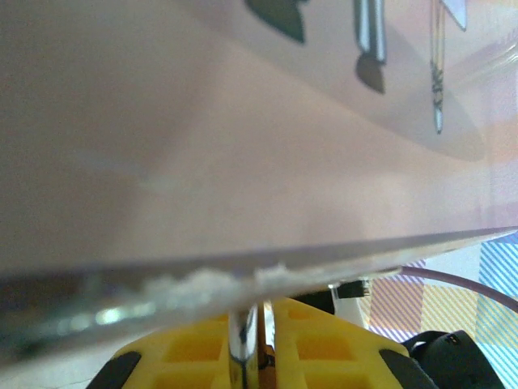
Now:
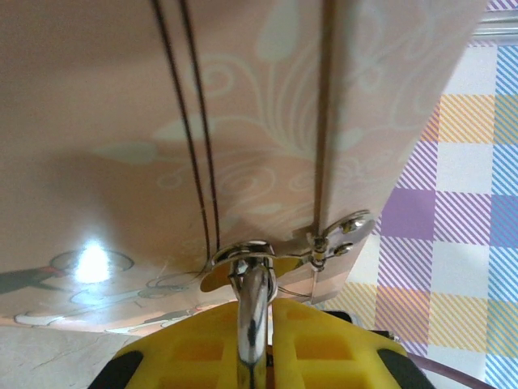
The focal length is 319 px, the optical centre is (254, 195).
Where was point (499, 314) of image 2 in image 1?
[489, 305]
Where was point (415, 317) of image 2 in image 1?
[409, 308]
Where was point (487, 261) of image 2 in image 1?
[478, 255]
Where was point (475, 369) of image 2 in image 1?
hidden
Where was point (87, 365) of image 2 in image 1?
[111, 351]
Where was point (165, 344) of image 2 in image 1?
on the gripper
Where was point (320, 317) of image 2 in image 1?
on the gripper
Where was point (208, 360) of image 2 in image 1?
on the gripper
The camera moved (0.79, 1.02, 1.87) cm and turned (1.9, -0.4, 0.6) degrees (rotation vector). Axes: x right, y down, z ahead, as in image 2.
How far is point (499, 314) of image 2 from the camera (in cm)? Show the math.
In image 1: (489, 305)
Lens distortion: small
With the camera's turn undone = (489, 305) rotated by (-1.9, 0.4, -0.6) degrees = (497, 315)
Parallax in x = 497 − 499 = -2 px, too small to triangulate
Estimated depth ≈ 52.0 cm
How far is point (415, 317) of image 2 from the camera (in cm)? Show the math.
In image 1: (409, 308)
Lens distortion: small
With the camera's turn undone = (409, 308) rotated by (-1.9, 0.4, -0.6) degrees = (415, 319)
Parallax in y = 319 − 317 = 2 px, too small to triangulate
Estimated depth ≈ 54.4 cm
